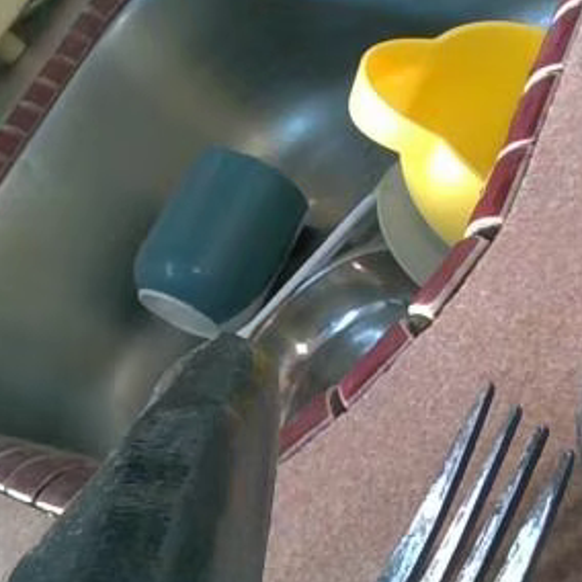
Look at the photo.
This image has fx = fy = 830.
Prompt: How wide must the gripper open to fit around the dark teal cup? Say it as you would aloud.
Response: Eight centimetres

Prompt: Camera distance of the dark teal cup? Say it as you would aloud.
Response: Forty-six centimetres

